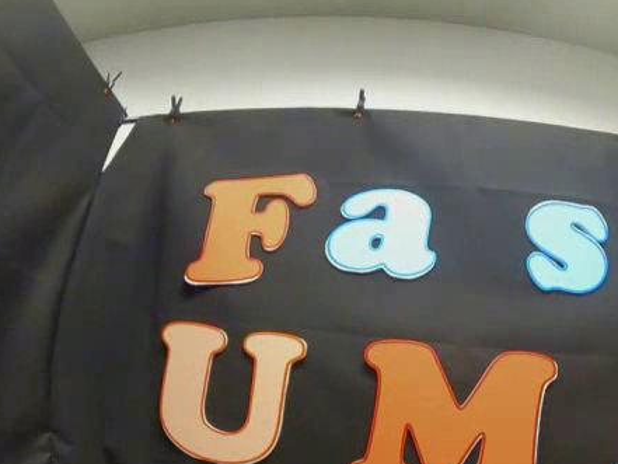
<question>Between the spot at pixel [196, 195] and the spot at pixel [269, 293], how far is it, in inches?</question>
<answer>around 13.4 in</answer>
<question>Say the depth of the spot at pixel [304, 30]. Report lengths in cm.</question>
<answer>around 239.8 cm</answer>
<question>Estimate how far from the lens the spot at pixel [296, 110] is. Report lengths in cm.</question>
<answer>around 113.6 cm</answer>
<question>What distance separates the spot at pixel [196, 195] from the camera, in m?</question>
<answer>around 1.032 m</answer>
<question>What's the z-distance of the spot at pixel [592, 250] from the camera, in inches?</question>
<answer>around 30.3 in</answer>
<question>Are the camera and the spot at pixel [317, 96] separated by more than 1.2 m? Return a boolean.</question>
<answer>true</answer>
